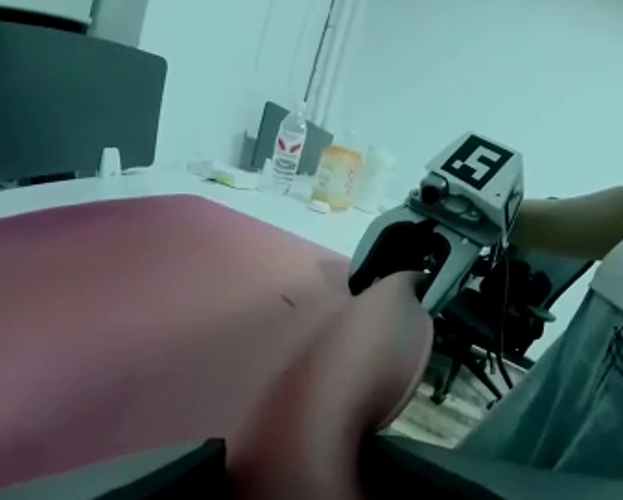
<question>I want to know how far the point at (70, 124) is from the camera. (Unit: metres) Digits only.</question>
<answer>0.368</answer>
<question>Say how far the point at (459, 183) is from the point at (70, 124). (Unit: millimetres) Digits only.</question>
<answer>568</answer>
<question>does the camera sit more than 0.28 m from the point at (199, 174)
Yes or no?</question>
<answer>Yes</answer>
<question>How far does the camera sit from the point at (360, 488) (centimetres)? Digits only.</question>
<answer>7.0</answer>
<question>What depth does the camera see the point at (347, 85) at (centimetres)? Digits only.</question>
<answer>159.3</answer>
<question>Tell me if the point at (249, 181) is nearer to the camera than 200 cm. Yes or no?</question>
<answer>Yes</answer>
